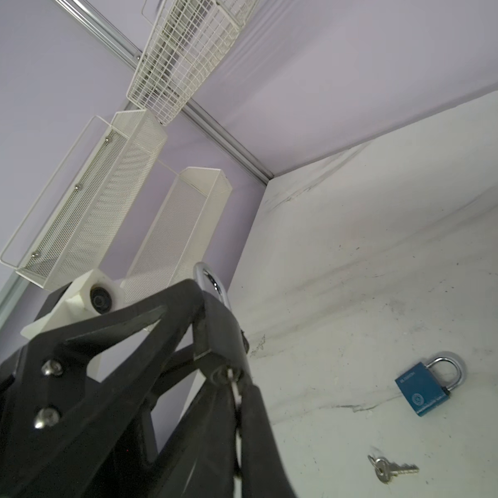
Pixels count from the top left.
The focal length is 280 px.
Query: If you stood in front of the camera looking at it, would the small key at (387,469) be on your right?
Result: No.
Query: To spot the small key at (387,469) near the beginning of an edge-to-edge sweep of the photo, should the sweep begin at the left or right edge?
Result: Right.
